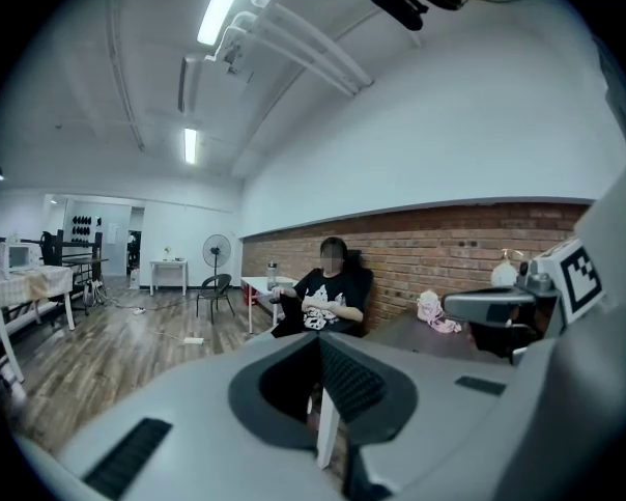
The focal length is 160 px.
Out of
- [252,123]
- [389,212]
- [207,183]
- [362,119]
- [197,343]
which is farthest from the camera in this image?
[207,183]

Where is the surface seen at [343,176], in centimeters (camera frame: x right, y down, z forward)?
(25.6, -62.8, 124.6)

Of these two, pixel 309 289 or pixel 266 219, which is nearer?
pixel 309 289

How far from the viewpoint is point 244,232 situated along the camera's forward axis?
3.342m

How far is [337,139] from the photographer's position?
4.368 ft

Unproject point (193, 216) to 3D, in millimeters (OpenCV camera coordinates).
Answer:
(-2745, -801, 3080)

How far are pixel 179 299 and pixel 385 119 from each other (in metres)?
3.905

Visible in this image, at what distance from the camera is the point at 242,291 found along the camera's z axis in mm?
3501

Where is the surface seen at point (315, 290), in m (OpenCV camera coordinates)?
(0.018, 0.289, 1.092)

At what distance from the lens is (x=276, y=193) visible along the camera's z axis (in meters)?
2.215

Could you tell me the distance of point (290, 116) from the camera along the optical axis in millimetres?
1917

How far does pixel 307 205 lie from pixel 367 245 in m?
0.770

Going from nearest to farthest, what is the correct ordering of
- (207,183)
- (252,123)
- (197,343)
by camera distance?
(197,343), (252,123), (207,183)

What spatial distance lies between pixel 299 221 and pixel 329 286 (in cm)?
90.6

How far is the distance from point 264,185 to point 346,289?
244.9cm

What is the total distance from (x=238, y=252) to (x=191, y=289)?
144.8cm

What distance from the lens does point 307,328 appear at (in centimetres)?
93.8

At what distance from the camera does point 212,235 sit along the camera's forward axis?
3153 mm

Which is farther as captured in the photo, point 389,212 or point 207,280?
point 207,280

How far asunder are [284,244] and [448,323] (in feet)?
6.443

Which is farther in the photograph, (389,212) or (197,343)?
(197,343)

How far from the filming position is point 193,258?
120.21 inches

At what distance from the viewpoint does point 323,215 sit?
140.0cm
